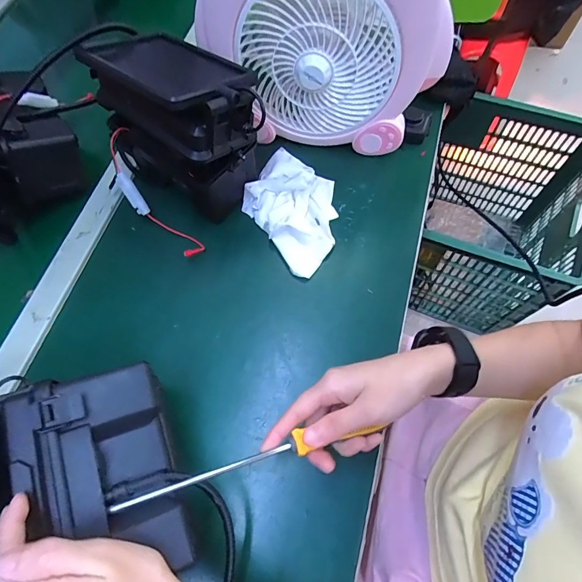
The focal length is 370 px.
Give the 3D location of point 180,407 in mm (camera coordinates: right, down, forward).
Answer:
(-117, 124, 393)

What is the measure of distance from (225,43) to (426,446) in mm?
545

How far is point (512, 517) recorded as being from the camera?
0.252 m

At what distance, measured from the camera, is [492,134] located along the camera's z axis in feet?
3.217

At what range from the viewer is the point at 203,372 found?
1.344 feet

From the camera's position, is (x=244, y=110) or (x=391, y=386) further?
(x=244, y=110)

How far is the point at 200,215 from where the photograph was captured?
0.491 meters

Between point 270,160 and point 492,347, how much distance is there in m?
0.359

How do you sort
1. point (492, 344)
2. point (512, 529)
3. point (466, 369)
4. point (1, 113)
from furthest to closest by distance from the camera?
1. point (1, 113)
2. point (492, 344)
3. point (466, 369)
4. point (512, 529)

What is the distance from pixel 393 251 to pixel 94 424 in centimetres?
36.7

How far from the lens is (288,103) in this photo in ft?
1.548

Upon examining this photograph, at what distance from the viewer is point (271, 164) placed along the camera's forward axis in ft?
1.681

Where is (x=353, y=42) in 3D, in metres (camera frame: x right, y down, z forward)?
(0.066, -0.261, 0.400)

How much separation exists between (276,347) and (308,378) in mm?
50

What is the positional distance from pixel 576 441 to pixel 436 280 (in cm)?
77.9

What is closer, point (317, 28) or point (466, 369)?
point (466, 369)

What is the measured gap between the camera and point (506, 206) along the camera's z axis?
1.159 m

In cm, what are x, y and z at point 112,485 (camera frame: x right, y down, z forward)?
(-13.8, 15.0, 28.4)

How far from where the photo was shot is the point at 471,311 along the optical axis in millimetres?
1029

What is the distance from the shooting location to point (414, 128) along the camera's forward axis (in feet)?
1.679

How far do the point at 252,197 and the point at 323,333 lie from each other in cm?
20.0

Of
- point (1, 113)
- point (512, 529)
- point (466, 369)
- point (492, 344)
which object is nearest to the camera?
point (512, 529)

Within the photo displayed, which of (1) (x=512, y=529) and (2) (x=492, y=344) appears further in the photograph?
(2) (x=492, y=344)
